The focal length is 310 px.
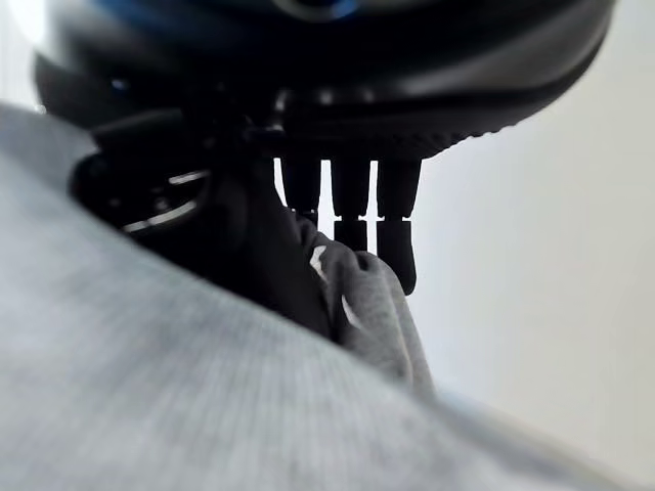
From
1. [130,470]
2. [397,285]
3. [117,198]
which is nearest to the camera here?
[130,470]

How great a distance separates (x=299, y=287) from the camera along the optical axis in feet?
0.222

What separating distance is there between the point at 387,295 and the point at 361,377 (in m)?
0.024

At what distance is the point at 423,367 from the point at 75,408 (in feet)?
0.206

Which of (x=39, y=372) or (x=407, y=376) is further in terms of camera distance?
(x=407, y=376)

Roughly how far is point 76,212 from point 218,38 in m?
0.040

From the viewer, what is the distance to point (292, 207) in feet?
0.420

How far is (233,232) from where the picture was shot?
0.060 metres

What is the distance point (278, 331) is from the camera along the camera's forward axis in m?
0.059

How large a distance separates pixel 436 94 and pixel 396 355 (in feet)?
0.175

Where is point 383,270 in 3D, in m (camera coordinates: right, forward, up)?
(0.015, 0.080, -0.004)

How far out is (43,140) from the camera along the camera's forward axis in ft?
0.211

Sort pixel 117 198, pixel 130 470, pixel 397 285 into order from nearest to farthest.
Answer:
1. pixel 130 470
2. pixel 117 198
3. pixel 397 285

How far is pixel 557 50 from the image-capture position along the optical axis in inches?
2.13

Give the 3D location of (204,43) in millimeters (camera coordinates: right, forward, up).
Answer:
(-21, 52, 36)

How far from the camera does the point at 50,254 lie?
0.164 ft

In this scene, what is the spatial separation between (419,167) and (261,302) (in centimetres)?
8.3

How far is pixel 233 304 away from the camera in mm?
59

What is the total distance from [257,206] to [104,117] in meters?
0.037

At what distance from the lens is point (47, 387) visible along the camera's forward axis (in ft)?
0.131

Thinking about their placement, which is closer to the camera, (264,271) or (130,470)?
(130,470)

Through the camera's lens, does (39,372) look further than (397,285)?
No

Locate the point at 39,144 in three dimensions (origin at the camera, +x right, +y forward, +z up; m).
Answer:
(-0.060, 0.064, 0.023)
